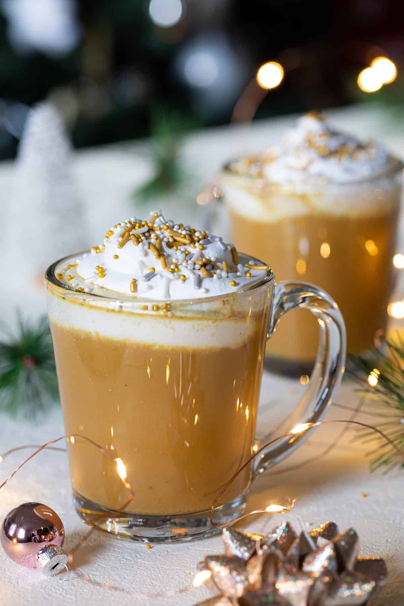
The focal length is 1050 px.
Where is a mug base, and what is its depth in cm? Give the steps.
Location: (157, 522)
Edges: (83, 521), (241, 515)
Size in pixels = sqrt((241 - 83)^2 + (521 - 515)^2) = 158 px
Actual size ≈ 6.2 cm
Depth = focal length * actual size / size in pixels = 1050 * 6.2 / 158 = 41.2 cm
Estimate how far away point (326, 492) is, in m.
0.45
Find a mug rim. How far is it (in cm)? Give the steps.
Location: (151, 301)
Edges: (46, 281), (271, 283)
Size in pixels = sqrt((271 - 46)^2 + (283 - 281)^2) = 225 px
Actual size ≈ 8.4 cm
Depth = focal length * actual size / size in pixels = 1050 * 8.4 / 225 = 39.2 cm
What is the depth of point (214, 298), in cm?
38.4
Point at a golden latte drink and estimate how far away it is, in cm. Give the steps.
Location: (168, 374)
Edges: (160, 539), (172, 224)
Size in pixels = sqrt((172 - 160)^2 + (539 - 224)^2) = 315 px
Actual size ≈ 12.0 cm
Depth = focal length * actual size / size in pixels = 1050 * 12.0 / 315 = 40.0 cm
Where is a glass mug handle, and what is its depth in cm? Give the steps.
Location: (322, 367)
Edges: (281, 460), (320, 289)
Size in pixels = sqrt((320 - 281)^2 + (460 - 289)^2) = 175 px
Actual size ≈ 7.4 cm
Depth = focal length * actual size / size in pixels = 1050 * 7.4 / 175 = 44.4 cm
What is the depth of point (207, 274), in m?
0.39
